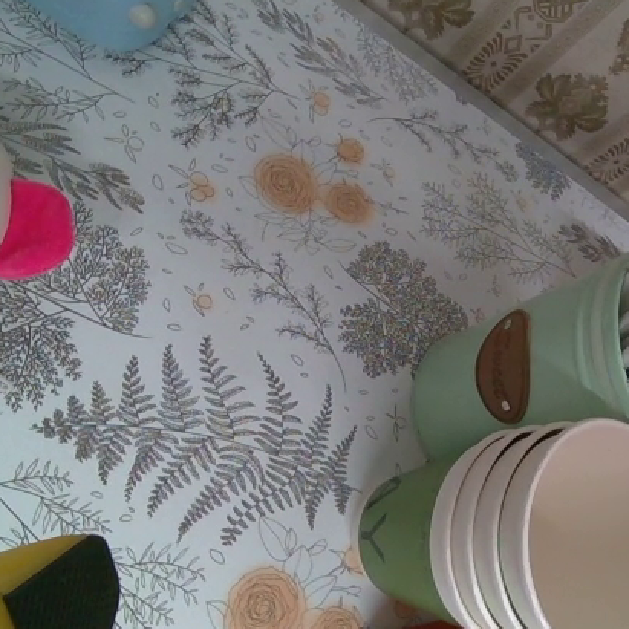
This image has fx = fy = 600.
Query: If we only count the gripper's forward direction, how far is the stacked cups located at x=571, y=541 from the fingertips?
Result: 105 mm
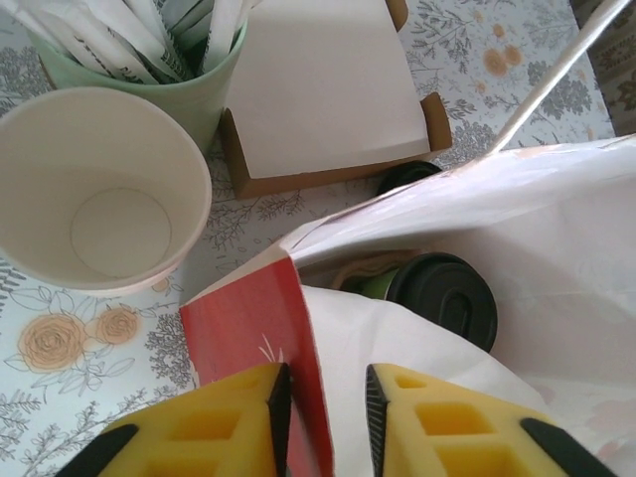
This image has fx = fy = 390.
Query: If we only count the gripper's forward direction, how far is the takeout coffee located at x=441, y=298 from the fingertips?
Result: 142 mm
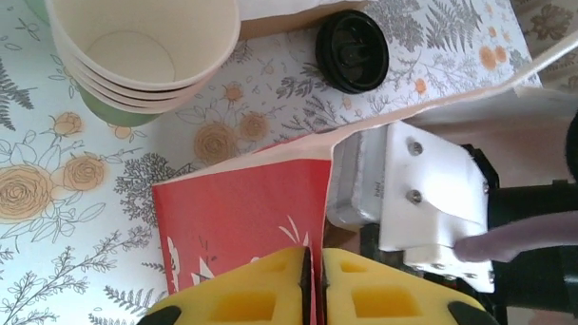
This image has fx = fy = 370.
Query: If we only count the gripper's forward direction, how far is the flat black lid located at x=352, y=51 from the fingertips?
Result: 347 mm
